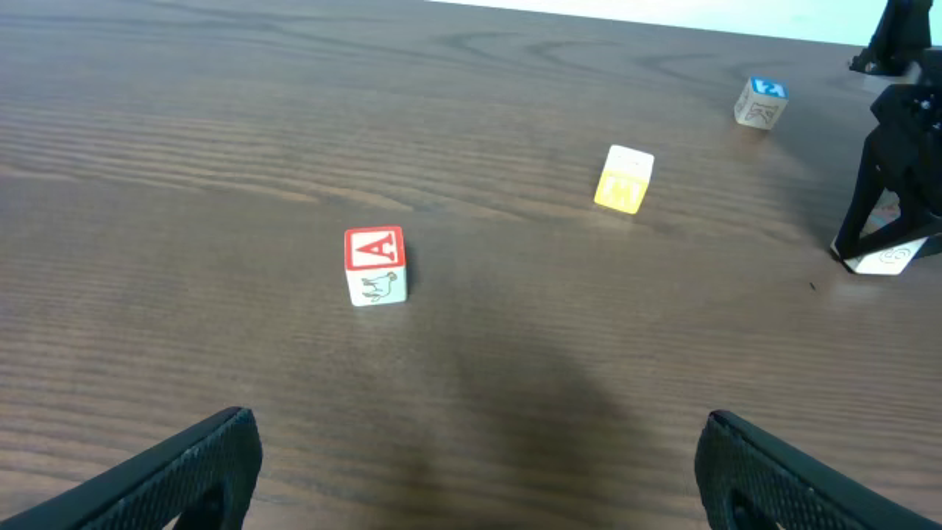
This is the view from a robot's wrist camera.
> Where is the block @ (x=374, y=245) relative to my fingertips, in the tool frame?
Left by 2.0 inches, then down by 1.1 inches, then forward by 6.2 inches
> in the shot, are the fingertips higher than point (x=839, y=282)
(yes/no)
No
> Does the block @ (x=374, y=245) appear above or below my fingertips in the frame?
Above
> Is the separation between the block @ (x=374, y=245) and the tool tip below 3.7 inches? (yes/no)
No
